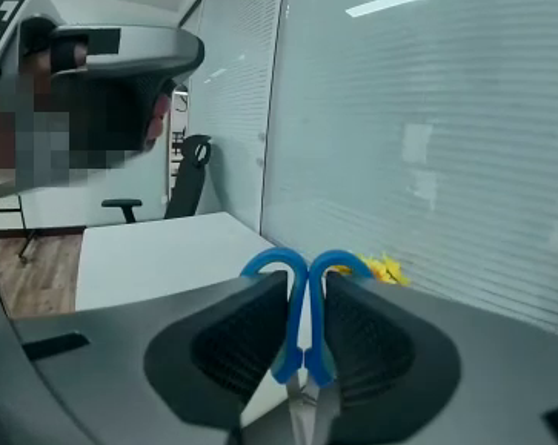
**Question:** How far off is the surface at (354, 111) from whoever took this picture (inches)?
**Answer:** Around 20 inches.

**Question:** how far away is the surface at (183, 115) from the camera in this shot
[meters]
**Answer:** The camera is 2.21 meters from the surface at (183, 115).

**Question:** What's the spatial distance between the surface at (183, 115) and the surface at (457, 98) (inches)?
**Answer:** Approximately 98 inches.

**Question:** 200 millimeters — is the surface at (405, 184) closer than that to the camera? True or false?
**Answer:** False

